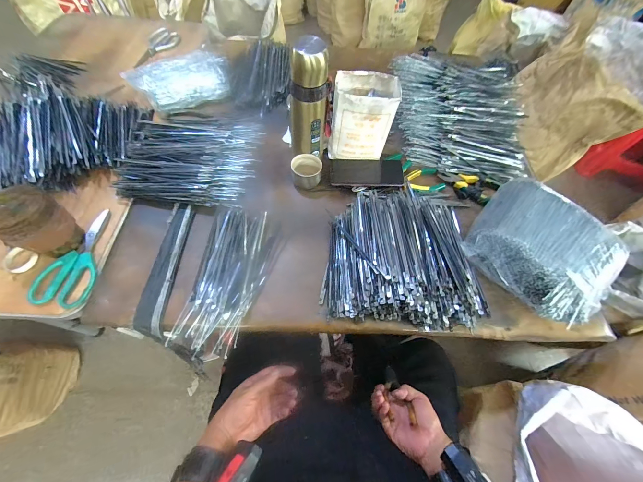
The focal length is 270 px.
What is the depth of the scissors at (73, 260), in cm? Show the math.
Edges: (26, 297), (110, 215)
Actual size across the view ≈ 20.8 cm
Size in the image = √((110 − 26)² + (297 − 215)²) = 117 px
Depth = focal length × actual size ÷ size in the image = 270 × 20.8 ÷ 117 = 48.0 cm
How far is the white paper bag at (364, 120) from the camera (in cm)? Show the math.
Edges: (364, 70), (364, 160)
Actual size across the view ≈ 18.7 cm
Size in the image = 160 − 70 = 90 px
Depth = focal length × actual size ÷ size in the image = 270 × 18.7 ÷ 90 = 56.1 cm
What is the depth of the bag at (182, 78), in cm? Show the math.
Edges: (130, 85), (227, 61)
Actual size across the view ≈ 26.0 cm
Size in the image = √((227 − 130)² + (85 − 61)²) = 100 px
Depth = focal length × actual size ÷ size in the image = 270 × 26.0 ÷ 100 = 70.2 cm
